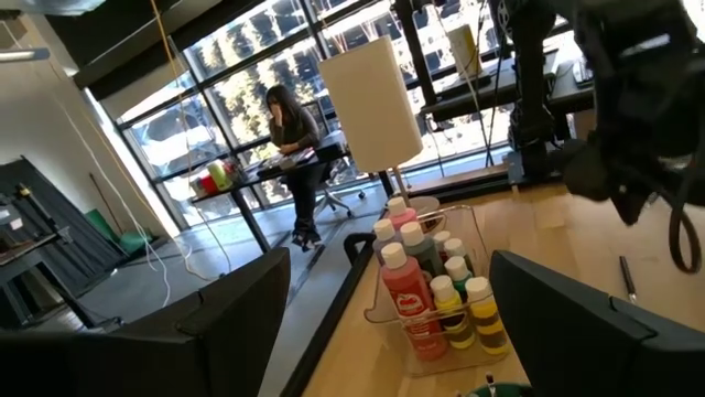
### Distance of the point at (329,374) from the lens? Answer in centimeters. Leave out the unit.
52.2

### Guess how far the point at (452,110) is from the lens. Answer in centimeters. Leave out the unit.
125.4

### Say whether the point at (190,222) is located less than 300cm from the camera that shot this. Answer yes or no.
no

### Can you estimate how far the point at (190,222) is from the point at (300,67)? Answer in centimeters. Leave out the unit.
261.5

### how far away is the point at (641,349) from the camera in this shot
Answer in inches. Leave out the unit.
2.2

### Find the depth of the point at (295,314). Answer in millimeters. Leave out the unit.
2264

